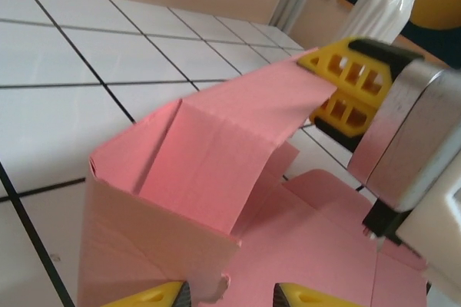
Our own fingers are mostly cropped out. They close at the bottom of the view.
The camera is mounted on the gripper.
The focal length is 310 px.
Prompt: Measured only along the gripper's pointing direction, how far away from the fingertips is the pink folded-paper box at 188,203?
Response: 0.7 inches.

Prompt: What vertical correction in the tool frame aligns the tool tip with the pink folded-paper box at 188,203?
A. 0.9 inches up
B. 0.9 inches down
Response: A.

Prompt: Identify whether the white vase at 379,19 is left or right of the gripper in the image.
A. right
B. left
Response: A.

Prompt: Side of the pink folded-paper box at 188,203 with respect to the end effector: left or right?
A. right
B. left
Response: B.

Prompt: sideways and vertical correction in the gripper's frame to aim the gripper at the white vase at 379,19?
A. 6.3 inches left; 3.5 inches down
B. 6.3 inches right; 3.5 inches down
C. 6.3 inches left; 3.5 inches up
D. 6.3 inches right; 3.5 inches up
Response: D.

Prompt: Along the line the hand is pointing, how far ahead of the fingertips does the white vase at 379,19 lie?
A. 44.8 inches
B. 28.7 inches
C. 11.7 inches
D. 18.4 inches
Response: C.

